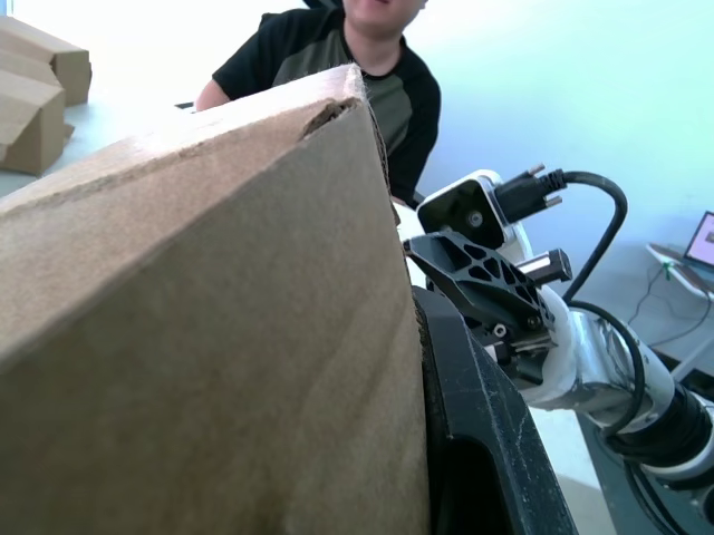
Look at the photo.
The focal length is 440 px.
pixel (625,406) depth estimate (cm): 27.5
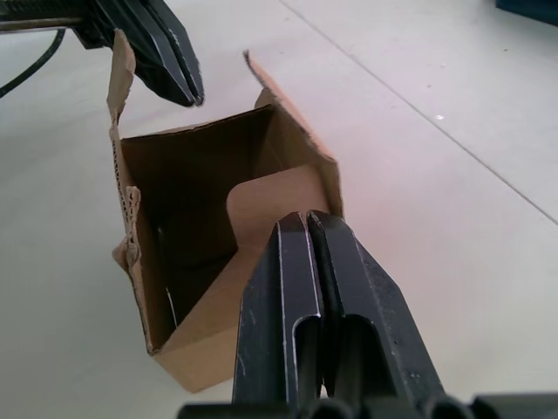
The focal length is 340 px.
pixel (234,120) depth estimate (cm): 15.8
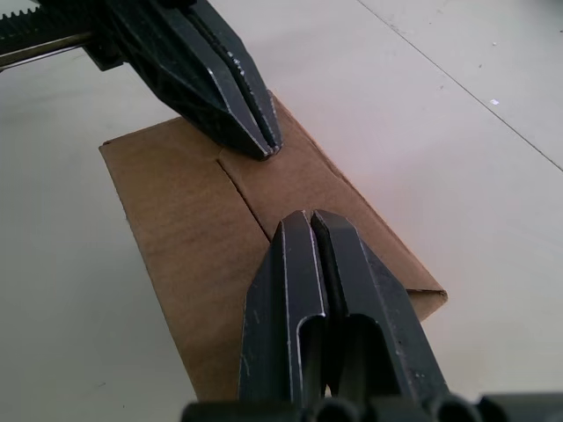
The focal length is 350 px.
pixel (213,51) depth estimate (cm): 10.7
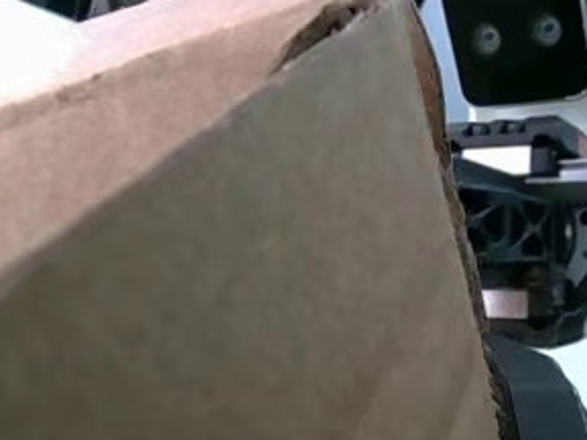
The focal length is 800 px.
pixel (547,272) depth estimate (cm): 20.0
